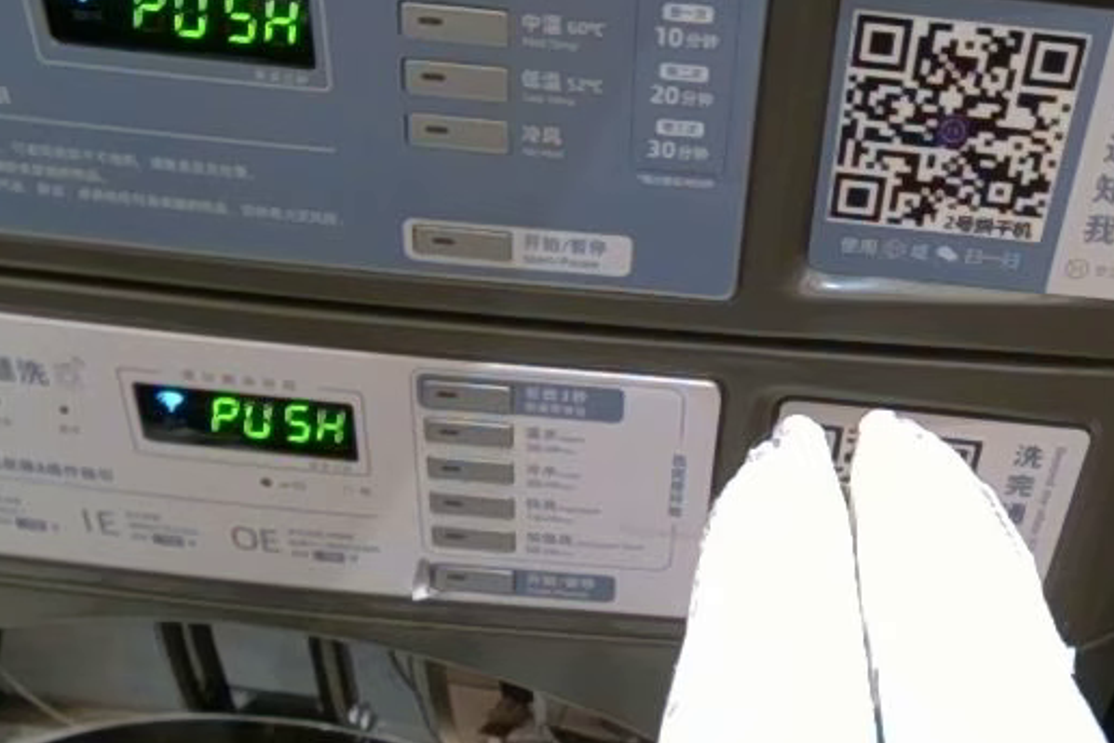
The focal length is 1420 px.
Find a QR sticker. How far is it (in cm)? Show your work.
Location: (957, 93)
Edge pixels: (840, 114), (1067, 139)
Size in the image = sqrt((1067 - 840)^2 + (139 - 114)^2) = 228 px
True size: about 6.2 cm
Depth = focal length * true size / size in the image = 1420 * 6.2 / 228 = 38.6 cm
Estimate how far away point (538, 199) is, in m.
0.395
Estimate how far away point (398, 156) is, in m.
0.386
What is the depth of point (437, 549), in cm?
48.9
